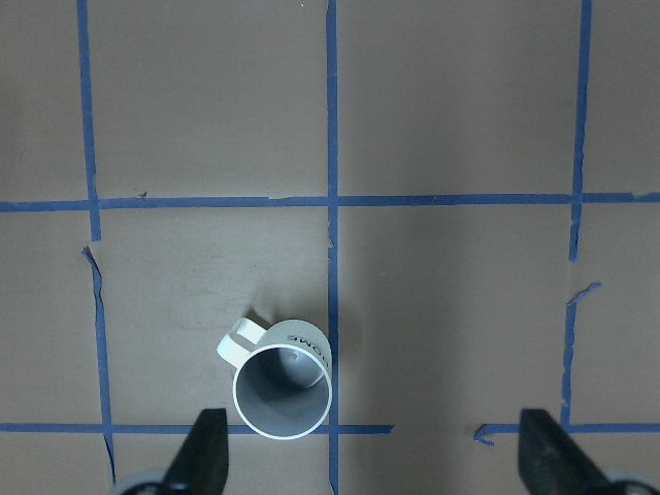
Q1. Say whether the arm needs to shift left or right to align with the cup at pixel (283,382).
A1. Left.

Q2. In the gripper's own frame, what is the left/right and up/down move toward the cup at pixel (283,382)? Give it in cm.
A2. 6.4cm left; 11.5cm down.

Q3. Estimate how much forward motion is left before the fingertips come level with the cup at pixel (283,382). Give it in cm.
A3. 32.3cm.

